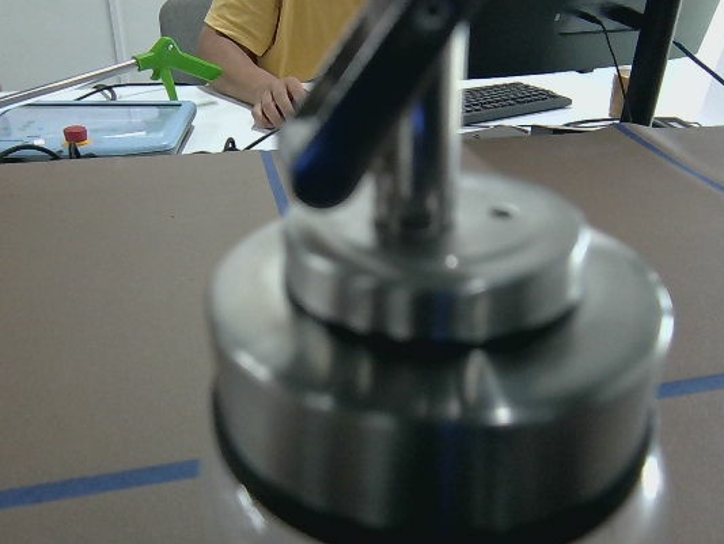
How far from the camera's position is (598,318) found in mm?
195

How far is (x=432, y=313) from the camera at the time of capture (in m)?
0.16

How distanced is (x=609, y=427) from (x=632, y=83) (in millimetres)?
738

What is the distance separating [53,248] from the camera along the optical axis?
43.4cm

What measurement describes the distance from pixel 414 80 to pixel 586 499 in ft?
0.41

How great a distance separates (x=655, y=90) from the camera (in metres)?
0.80

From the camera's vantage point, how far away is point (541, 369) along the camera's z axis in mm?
167

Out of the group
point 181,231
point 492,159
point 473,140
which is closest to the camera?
point 181,231

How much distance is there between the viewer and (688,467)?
11.23 inches

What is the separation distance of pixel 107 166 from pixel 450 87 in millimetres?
486

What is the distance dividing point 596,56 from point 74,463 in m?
0.82

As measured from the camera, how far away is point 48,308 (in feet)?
1.22

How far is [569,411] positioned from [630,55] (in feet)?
2.80

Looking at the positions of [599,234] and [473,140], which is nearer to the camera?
[599,234]

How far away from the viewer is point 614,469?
0.610ft

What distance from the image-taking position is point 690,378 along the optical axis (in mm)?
340

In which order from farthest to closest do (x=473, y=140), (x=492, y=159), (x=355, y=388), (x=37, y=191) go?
(x=473, y=140), (x=492, y=159), (x=37, y=191), (x=355, y=388)

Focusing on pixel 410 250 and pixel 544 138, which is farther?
pixel 544 138

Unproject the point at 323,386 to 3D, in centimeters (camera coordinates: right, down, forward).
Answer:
(-1.0, 2.9, 15.6)

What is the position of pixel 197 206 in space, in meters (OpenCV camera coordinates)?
(-0.133, -0.053, 0.504)

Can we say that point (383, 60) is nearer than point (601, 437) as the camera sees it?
Yes

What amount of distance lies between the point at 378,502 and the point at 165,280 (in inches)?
11.14

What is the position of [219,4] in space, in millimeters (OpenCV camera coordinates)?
(-266, -497, 1164)
